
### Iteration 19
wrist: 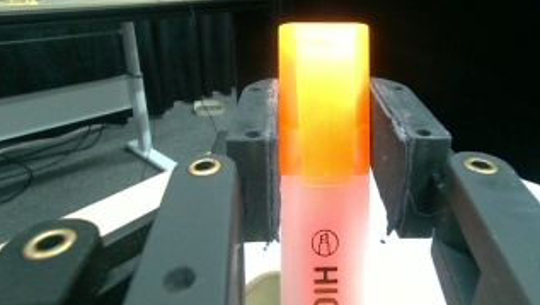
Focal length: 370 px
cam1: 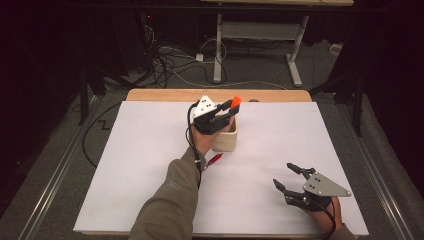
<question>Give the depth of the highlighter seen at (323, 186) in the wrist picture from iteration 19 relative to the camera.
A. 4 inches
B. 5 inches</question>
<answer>A.</answer>
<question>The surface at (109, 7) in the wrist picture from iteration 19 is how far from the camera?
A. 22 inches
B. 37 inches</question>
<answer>B.</answer>

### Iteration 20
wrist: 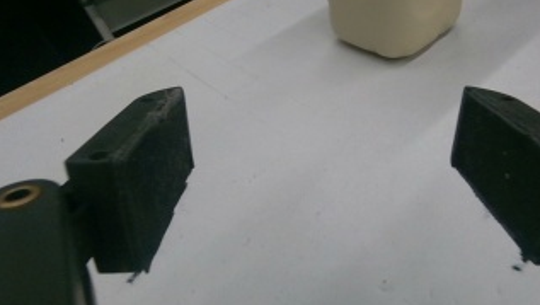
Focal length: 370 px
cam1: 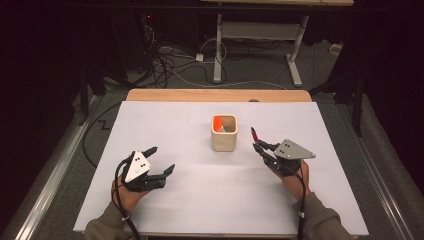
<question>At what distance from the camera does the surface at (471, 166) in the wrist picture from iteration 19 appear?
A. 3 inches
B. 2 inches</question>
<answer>A.</answer>
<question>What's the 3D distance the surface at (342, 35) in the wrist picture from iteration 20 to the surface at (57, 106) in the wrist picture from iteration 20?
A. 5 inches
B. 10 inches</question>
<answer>B.</answer>
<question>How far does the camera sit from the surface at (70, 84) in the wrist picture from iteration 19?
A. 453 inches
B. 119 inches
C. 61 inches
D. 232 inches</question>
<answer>C.</answer>
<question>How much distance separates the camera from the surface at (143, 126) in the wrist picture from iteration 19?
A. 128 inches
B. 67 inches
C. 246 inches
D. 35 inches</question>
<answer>B.</answer>
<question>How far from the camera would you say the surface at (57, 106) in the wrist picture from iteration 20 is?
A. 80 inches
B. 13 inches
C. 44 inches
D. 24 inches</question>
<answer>B.</answer>
